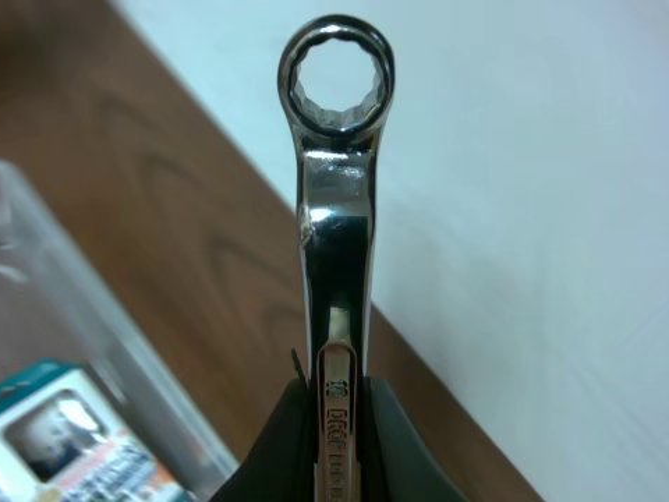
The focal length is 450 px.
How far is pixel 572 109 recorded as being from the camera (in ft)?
0.934

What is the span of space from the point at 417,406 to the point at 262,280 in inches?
8.12

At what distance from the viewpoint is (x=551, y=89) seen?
287mm

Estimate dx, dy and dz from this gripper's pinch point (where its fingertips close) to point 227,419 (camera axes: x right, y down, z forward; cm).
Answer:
(-9.0, 10.8, 28.8)

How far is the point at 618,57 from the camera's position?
25.7cm

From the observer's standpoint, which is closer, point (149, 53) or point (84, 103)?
point (84, 103)

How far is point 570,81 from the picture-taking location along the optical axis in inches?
10.94

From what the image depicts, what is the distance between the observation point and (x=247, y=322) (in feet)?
1.423

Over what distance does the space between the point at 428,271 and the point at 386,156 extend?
0.114 meters

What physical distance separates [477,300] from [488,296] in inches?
0.48

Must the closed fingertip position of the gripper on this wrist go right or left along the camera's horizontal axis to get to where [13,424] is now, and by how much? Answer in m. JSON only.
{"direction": "left", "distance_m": 0.207}

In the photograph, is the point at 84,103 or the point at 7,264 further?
the point at 84,103

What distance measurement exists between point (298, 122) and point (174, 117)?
0.502 meters

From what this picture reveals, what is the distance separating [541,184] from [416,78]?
122mm

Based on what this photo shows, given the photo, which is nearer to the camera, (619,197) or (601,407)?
(619,197)

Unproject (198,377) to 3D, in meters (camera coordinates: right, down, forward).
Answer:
(-0.117, 0.109, 0.389)

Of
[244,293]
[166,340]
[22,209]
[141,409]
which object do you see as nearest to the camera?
[22,209]

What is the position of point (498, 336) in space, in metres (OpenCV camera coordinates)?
(0.148, 0.077, 0.408)

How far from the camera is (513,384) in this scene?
0.424 meters

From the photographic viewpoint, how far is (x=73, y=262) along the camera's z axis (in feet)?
0.972

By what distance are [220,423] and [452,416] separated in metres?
0.246

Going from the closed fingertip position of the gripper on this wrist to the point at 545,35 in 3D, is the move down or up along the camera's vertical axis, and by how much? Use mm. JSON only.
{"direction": "up", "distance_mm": 166}

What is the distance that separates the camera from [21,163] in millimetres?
413

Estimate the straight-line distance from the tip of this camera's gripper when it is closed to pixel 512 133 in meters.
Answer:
0.280

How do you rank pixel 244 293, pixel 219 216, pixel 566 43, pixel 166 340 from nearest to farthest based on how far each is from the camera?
pixel 566 43 < pixel 166 340 < pixel 244 293 < pixel 219 216

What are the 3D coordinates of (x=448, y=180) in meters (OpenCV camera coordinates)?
(0.092, -0.057, 0.367)

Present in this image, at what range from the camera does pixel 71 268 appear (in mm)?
296
